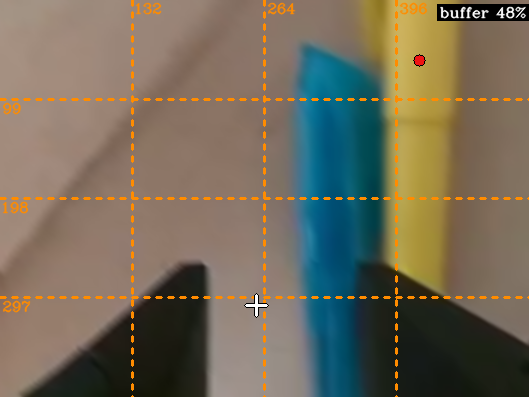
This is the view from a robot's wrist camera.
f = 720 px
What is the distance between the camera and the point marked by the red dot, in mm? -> about 118 mm
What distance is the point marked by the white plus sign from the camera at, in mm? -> about 143 mm
